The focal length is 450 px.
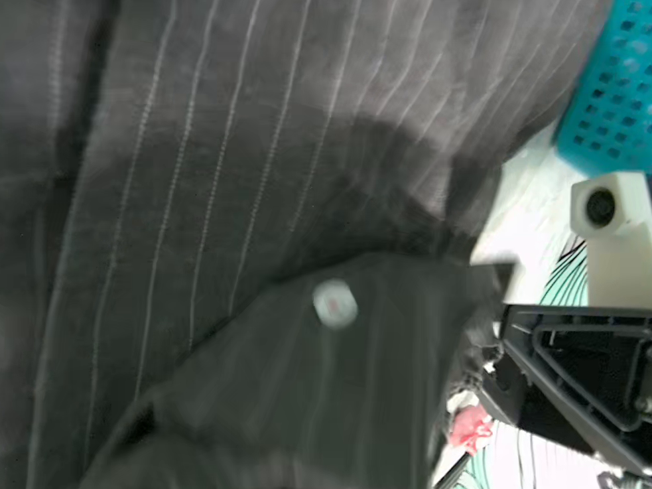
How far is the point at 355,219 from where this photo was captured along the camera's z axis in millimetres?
148

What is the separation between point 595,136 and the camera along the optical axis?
32.6 centimetres

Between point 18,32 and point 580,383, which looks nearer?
point 18,32

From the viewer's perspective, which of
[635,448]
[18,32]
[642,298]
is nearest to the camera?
[18,32]

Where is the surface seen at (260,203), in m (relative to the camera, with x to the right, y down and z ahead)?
(-0.017, -0.010, 0.117)

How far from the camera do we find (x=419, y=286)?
0.148 m

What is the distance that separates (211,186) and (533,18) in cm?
12.9

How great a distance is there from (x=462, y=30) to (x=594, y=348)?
14.7 centimetres

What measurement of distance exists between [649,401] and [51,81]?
22.6 centimetres

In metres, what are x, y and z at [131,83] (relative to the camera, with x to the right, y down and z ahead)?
(-0.037, -0.029, 0.087)

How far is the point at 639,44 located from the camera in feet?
0.978

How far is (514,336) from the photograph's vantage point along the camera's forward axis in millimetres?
201

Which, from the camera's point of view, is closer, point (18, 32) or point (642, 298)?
point (18, 32)

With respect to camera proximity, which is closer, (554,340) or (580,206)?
(554,340)

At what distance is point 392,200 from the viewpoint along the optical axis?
0.516ft

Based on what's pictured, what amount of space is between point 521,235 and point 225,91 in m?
0.369

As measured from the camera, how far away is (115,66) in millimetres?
85

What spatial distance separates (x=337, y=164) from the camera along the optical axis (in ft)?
0.421

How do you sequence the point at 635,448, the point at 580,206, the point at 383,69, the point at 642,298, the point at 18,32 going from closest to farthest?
the point at 18,32
the point at 383,69
the point at 635,448
the point at 642,298
the point at 580,206

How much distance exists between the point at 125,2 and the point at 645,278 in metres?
0.253

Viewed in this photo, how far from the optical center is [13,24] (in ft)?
0.261

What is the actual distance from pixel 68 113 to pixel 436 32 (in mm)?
92

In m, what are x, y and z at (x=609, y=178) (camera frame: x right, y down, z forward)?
(0.153, -0.033, 0.239)
